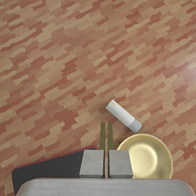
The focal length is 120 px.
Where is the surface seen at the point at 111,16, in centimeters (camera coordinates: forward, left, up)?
(26.3, -3.1, 17.6)

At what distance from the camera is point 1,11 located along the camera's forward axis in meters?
0.274

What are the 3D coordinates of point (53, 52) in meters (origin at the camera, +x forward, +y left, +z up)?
(0.257, 0.090, 0.093)

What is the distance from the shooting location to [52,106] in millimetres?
241

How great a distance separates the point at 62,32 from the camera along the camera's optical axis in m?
0.262

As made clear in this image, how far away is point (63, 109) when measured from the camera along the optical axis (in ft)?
0.785

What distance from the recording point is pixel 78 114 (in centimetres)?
23.7

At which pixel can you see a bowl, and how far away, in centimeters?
[148, 156], 21.7 centimeters

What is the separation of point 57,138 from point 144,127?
0.164m

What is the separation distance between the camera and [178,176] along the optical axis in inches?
8.40

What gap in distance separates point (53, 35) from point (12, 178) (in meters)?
0.277

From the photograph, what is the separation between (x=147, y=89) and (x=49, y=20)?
25.4 cm

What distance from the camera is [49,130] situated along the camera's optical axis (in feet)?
0.771

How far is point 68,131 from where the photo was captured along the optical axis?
23.4cm

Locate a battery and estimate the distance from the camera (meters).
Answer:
[123,115], 0.212 meters

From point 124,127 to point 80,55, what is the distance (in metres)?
0.170
